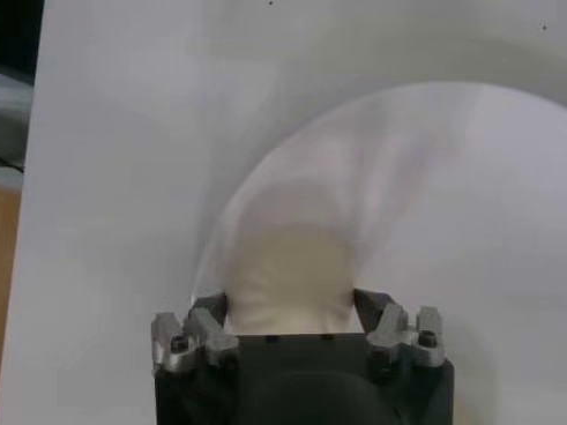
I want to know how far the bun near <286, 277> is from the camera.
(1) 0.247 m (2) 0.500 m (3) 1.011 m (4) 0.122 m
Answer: (1) 0.247 m
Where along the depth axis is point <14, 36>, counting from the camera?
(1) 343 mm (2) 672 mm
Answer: (2) 672 mm
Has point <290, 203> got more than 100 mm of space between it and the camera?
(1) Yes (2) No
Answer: (1) Yes
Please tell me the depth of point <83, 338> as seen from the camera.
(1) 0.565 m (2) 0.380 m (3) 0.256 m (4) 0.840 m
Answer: (3) 0.256 m
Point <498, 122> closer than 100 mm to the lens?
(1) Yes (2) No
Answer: (2) No
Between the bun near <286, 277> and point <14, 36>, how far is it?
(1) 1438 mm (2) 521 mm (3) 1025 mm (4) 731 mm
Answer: (4) 731 mm
